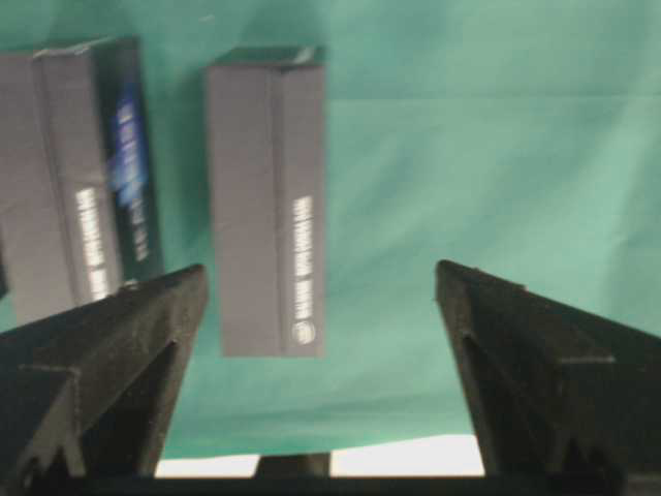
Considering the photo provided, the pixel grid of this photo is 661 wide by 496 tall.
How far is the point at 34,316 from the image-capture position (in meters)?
0.33

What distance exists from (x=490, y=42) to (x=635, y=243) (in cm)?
15.5

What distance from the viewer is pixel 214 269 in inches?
16.48

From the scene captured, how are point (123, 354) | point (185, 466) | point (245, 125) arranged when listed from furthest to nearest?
point (185, 466) → point (245, 125) → point (123, 354)

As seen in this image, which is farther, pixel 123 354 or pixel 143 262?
pixel 143 262

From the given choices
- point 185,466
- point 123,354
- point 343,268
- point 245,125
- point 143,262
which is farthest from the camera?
point 185,466

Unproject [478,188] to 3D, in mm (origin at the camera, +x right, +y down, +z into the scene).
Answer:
(91, -41, 401)

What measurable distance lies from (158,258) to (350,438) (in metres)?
0.18

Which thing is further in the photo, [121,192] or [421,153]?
[421,153]

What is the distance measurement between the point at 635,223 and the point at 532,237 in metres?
0.06

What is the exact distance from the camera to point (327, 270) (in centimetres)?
42.1

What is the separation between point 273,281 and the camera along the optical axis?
1.062 ft

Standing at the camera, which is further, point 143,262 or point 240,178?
point 143,262

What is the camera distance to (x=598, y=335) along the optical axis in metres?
0.10

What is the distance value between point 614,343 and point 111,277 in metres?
0.27

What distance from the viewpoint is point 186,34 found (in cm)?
36.8

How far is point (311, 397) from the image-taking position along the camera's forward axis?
1.491 ft

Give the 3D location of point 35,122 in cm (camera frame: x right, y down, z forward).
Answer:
(-12.8, -6.0, 29.5)

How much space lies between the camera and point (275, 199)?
0.31 metres

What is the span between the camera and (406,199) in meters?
0.40

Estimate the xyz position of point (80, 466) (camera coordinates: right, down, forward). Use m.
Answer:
(-0.036, 0.031, 0.099)

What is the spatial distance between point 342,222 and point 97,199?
0.503 ft

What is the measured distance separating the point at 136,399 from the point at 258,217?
0.19 metres
